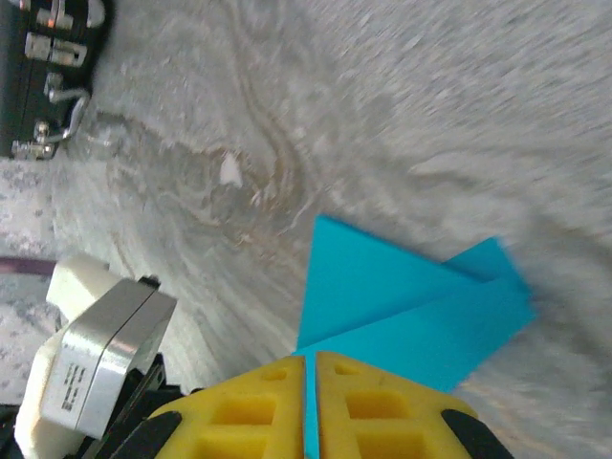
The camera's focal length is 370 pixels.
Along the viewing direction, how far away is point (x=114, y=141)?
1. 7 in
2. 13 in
2. 13 in
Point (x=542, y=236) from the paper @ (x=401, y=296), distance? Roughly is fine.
2 in.
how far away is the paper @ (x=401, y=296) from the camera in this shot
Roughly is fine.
5 in.
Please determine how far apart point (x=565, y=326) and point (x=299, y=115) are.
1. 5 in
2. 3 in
1. 5 in
